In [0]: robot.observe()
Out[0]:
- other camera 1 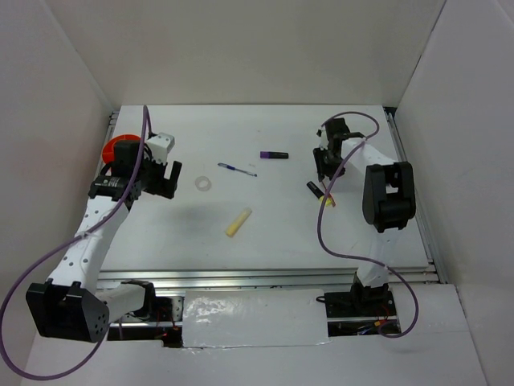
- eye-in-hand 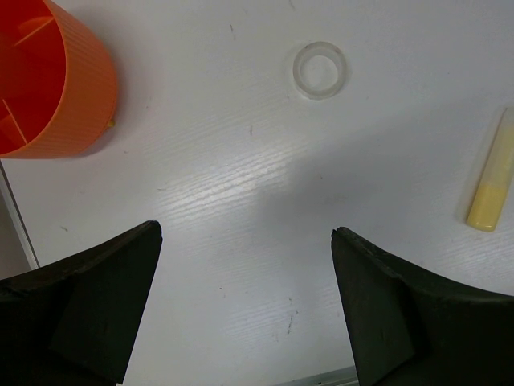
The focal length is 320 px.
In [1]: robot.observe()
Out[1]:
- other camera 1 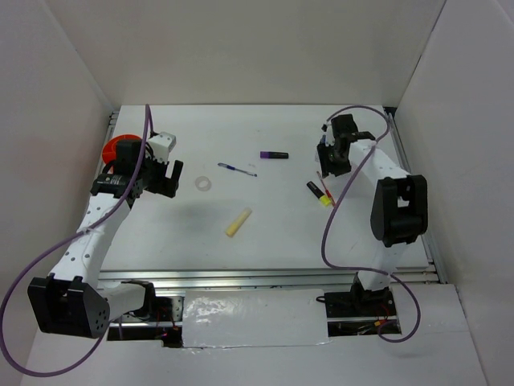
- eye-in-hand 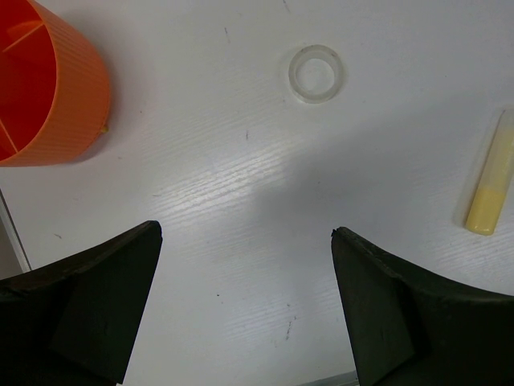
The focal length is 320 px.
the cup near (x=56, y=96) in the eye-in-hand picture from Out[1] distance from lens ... 24.0 cm.
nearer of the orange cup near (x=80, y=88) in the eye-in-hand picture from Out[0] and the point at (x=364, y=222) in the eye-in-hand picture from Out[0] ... The orange cup near (x=80, y=88) in the eye-in-hand picture from Out[0].
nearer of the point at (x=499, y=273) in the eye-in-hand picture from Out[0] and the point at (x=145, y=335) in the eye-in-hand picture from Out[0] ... The point at (x=499, y=273) in the eye-in-hand picture from Out[0].
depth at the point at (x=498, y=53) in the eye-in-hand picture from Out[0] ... 29.4 cm.
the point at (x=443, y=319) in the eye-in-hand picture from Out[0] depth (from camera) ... 6.1 cm.
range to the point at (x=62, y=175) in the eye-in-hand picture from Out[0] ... 35.6 cm.
